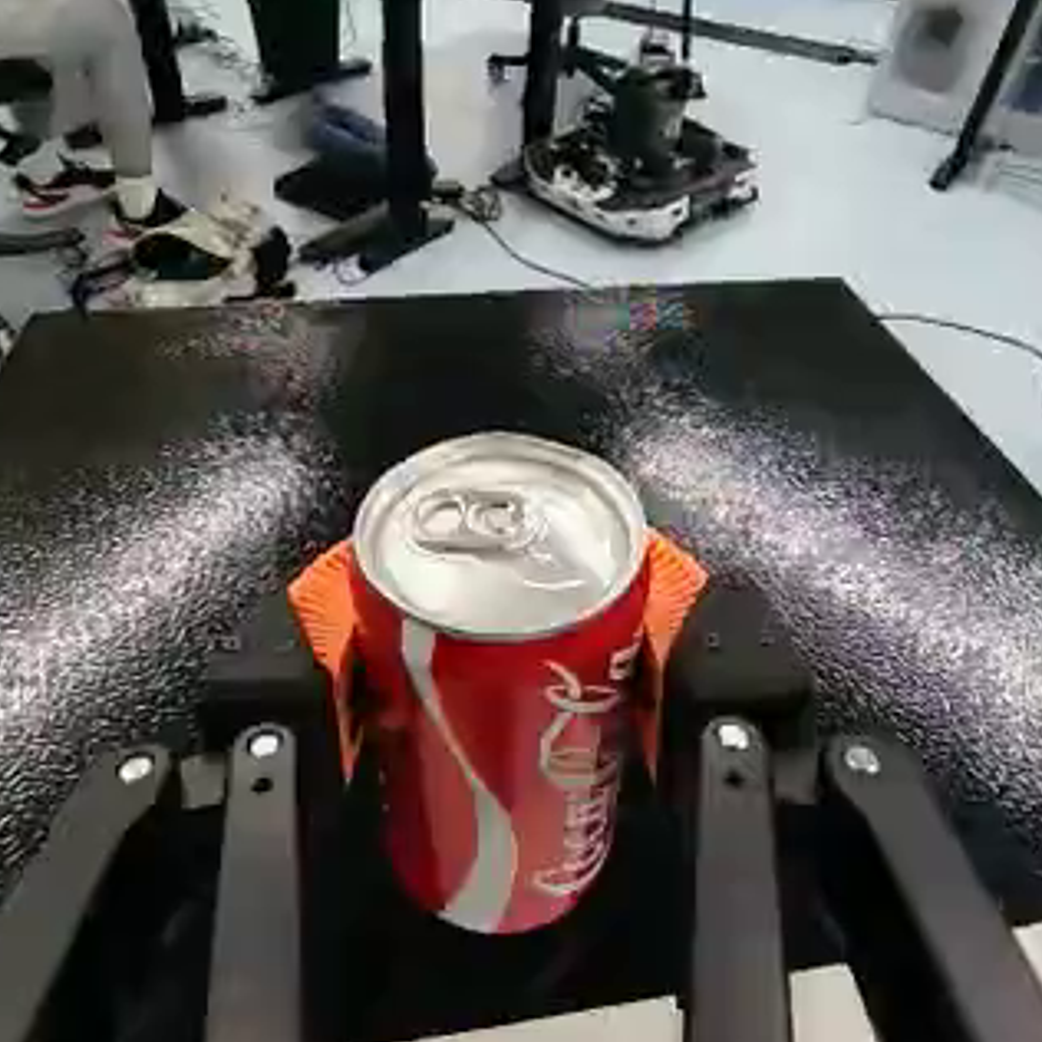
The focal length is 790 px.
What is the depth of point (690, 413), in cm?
37.4
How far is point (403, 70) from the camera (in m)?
1.97
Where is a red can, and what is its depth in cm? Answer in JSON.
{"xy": [496, 545], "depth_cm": 14.3}
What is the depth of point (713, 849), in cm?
10.8
